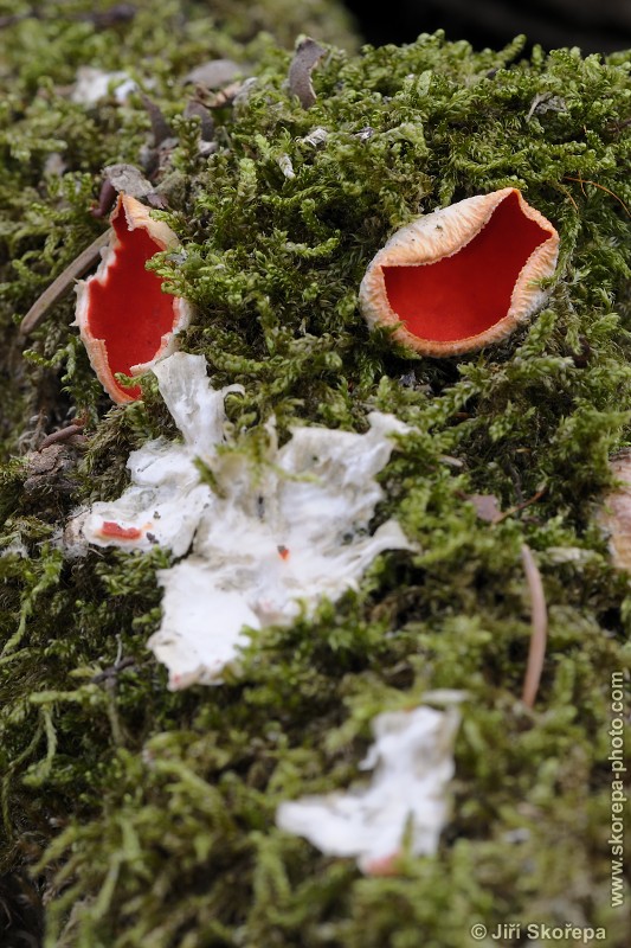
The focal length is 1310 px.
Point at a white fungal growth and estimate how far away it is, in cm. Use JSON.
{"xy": [244, 521], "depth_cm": 18.3}
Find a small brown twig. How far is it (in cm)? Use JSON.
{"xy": [535, 628], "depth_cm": 17.1}
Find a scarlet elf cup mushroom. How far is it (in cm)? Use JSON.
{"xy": [129, 301], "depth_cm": 21.6}
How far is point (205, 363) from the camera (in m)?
0.20
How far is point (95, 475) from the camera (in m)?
0.20
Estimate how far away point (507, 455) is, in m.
0.19
